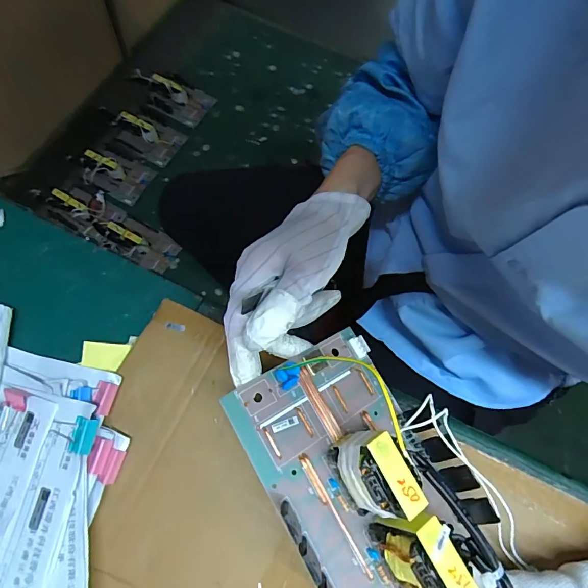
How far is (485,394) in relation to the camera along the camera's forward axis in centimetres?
42.3

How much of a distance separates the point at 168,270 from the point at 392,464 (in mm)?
808

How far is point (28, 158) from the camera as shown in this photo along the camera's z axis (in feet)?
2.985

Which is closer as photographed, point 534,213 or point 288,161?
point 534,213

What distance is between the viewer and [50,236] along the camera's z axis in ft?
1.324

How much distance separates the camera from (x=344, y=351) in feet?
0.959

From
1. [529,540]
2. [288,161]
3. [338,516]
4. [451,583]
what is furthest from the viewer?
[288,161]

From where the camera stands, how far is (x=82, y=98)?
105.5 centimetres

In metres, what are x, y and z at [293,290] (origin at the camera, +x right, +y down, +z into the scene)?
(0.000, -0.002, 0.250)

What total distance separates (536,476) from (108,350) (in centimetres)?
36.2

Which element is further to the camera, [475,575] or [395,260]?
[395,260]

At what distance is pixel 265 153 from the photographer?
1.043 metres

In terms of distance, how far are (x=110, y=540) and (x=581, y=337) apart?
1.174 ft

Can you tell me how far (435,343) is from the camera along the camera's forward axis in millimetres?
411

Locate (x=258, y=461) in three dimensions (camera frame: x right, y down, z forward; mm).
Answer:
(-22, 103, 244)

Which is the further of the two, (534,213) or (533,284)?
(533,284)

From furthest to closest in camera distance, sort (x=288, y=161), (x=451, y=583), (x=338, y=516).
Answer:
(x=288, y=161), (x=338, y=516), (x=451, y=583)

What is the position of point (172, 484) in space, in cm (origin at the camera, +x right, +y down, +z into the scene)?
(-9.5, 14.8, 30.8)

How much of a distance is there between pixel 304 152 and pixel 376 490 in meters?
0.960

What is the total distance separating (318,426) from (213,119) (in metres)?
0.992

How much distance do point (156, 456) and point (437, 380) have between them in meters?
0.293

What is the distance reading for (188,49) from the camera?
108.1 centimetres

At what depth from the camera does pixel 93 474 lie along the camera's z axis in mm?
301
